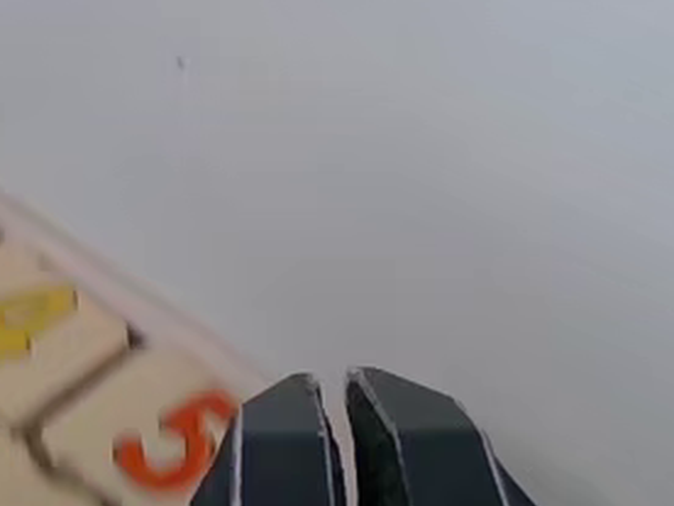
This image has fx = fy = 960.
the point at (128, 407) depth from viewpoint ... 0.149 m
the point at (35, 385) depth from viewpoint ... 0.149 m
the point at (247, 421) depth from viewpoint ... 0.082 m
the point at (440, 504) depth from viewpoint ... 0.071 m
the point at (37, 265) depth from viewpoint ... 0.169 m
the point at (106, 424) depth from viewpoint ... 0.146 m
